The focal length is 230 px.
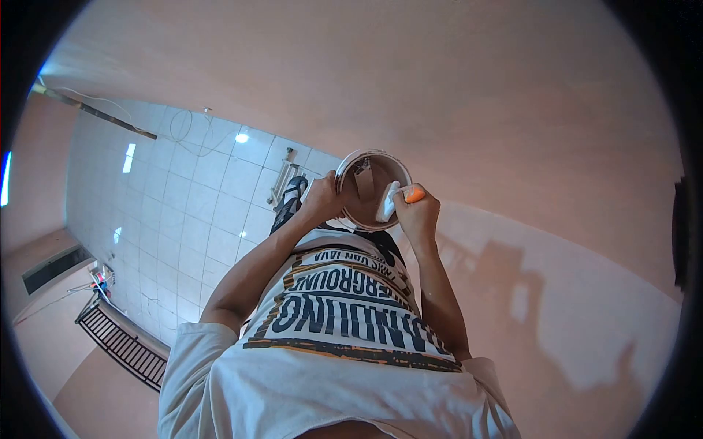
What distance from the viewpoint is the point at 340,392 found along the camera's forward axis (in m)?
0.161

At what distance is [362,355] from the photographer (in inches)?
7.98

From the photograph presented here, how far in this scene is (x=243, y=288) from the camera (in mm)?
354

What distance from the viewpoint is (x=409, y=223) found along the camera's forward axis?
40.0cm

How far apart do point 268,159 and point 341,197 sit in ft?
6.633

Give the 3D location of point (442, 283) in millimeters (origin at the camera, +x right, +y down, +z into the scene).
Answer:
(184, 95, 392)

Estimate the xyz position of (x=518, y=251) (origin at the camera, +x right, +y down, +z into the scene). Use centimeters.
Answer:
(86.6, 9.2, 88.3)

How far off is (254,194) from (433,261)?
7.335ft

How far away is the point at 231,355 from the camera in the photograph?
7.39 inches

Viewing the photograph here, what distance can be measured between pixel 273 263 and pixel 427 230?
28.3 centimetres

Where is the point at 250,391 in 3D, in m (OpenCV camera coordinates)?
(-0.083, 0.139, 0.149)

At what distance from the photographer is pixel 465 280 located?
1236mm

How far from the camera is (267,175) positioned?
220.7 centimetres

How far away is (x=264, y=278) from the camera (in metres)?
0.386

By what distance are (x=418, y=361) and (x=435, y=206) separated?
0.285 metres

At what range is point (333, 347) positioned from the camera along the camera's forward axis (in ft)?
0.675
